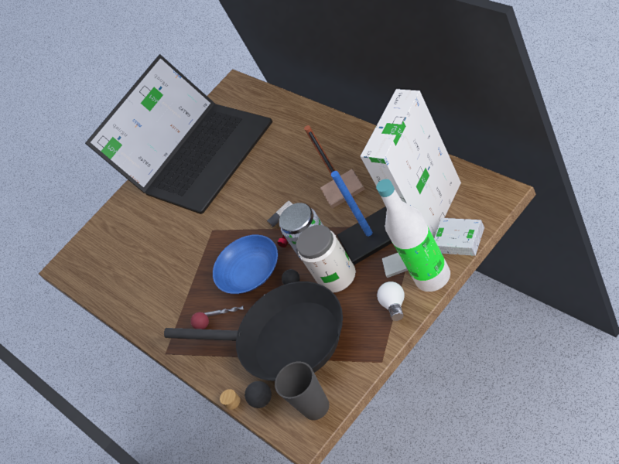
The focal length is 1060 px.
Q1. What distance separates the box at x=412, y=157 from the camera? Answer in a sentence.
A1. It's about 6.9 feet away.

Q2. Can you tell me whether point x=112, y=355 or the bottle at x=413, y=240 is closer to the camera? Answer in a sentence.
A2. The bottle at x=413, y=240 sits closer.

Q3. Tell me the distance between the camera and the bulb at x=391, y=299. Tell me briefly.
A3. Estimated at 7.0 feet.

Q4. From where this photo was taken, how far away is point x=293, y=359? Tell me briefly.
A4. Close to 7.2 feet.

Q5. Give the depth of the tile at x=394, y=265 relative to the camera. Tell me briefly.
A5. Looks like 7.3 feet.

